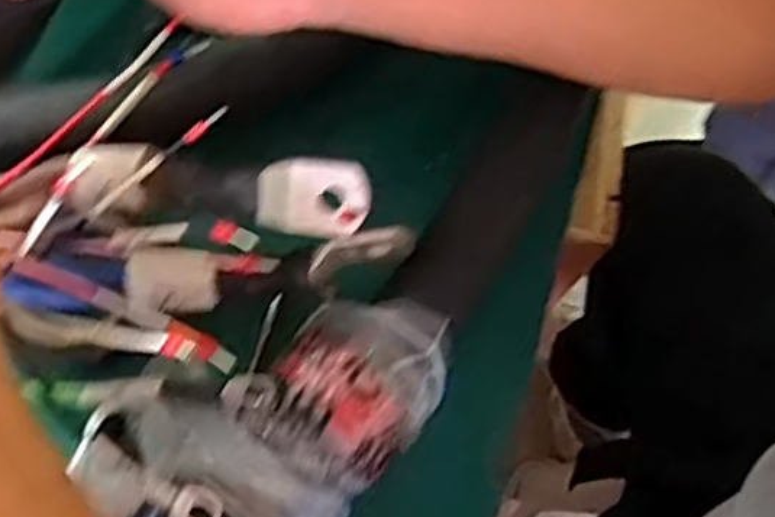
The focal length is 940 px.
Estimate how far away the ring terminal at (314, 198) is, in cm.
31.5
